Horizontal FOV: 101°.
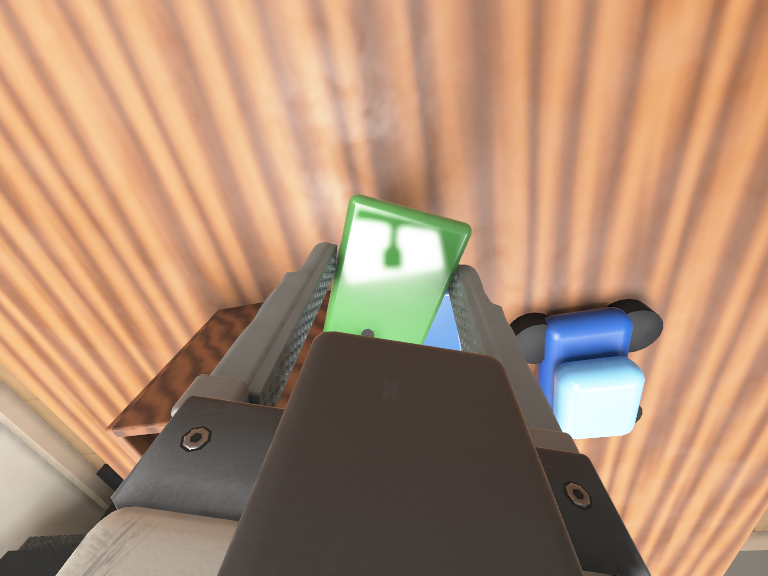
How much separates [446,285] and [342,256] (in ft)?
0.181

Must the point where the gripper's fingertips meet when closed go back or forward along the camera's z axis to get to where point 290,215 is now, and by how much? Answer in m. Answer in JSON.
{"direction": "forward", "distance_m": 0.080}

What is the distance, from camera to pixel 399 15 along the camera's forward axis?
185 mm

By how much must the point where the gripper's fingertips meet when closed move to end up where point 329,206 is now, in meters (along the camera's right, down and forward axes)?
(-0.048, -0.052, 0.075)

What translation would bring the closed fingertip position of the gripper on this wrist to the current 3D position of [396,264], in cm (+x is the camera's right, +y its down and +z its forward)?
(0.1, -0.1, -1.1)

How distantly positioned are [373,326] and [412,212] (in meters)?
0.069

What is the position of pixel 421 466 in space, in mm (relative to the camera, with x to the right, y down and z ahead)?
(4, 19, 33)

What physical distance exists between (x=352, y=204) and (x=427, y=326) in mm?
79

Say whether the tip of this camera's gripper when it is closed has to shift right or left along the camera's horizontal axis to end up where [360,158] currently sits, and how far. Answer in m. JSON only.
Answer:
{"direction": "left", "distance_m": 0.022}

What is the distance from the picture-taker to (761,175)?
0.216 m

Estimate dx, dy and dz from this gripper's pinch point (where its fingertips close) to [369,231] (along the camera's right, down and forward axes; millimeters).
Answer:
(-12, -16, -20)

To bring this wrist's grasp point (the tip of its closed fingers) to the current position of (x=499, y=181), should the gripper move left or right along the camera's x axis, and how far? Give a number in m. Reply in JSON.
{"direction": "right", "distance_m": 0.078}

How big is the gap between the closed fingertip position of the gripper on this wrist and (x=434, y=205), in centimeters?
9.3

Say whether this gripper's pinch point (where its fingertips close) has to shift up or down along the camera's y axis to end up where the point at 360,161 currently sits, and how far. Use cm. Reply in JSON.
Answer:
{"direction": "up", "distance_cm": 8.0}

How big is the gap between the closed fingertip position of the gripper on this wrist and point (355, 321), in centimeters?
3.8

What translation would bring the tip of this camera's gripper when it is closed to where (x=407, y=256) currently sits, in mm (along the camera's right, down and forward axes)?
(6, -5, -14)

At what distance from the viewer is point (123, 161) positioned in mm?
235

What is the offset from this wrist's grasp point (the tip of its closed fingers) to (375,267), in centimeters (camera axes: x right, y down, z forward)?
(-1.0, 0.0, -1.0)

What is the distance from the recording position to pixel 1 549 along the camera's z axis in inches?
58.75

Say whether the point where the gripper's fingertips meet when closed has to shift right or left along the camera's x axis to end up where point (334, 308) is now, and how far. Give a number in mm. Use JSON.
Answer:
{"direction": "left", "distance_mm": 33}
